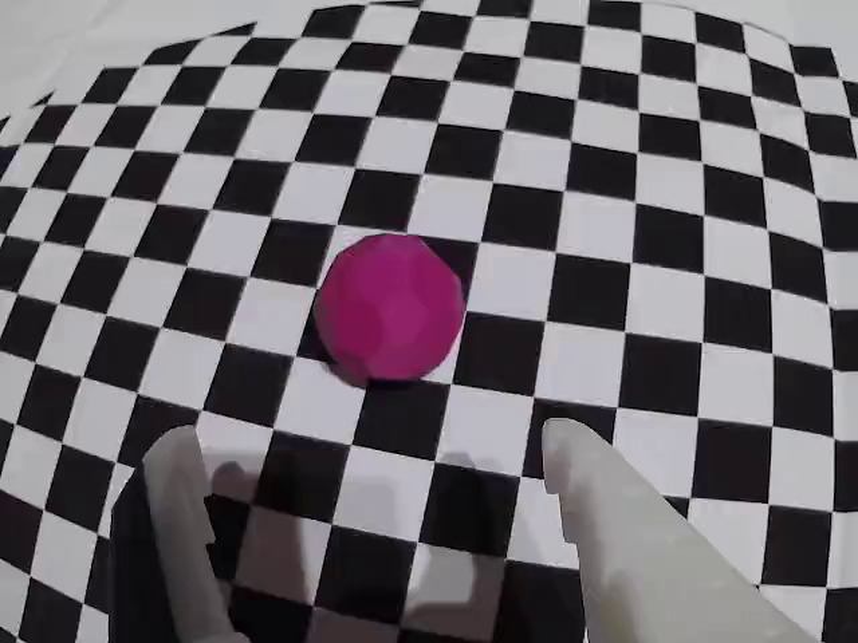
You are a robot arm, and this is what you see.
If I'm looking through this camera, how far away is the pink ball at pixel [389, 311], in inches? 6.0 in.
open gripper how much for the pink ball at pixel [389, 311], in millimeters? Around 34 mm, I'd say.
